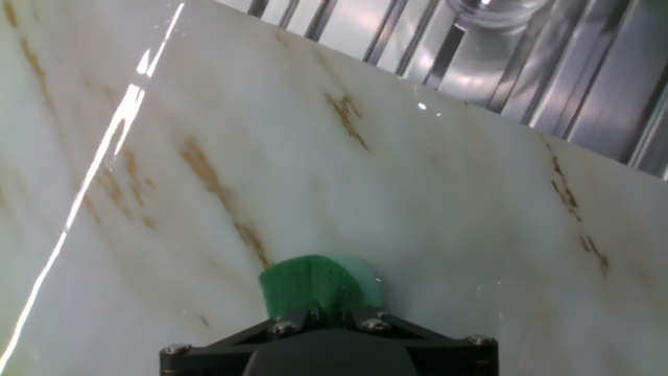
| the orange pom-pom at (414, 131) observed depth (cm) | orange pom-pom not found |
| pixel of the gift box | not in the image |
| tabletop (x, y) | (438, 198) |
